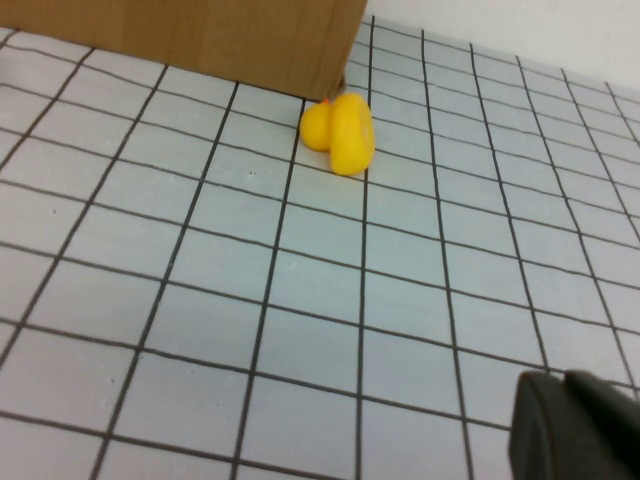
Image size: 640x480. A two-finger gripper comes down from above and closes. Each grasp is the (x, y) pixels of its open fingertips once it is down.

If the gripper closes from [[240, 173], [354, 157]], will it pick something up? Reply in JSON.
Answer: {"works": false, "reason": "finger_hits_object"}

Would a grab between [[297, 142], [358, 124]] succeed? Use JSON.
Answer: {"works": true}

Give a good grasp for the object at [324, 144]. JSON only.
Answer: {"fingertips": [[284, 118], [385, 169]]}

